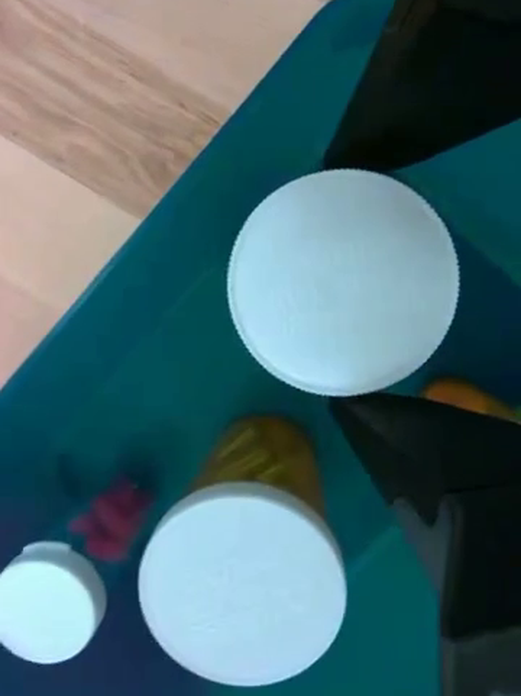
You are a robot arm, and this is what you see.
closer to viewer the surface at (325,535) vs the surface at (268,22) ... surface at (325,535)
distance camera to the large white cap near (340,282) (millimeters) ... 84
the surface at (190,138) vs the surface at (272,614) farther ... surface at (190,138)
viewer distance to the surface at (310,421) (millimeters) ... 167
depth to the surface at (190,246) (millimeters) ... 156
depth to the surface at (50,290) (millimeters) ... 165
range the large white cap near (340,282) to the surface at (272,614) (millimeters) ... 67
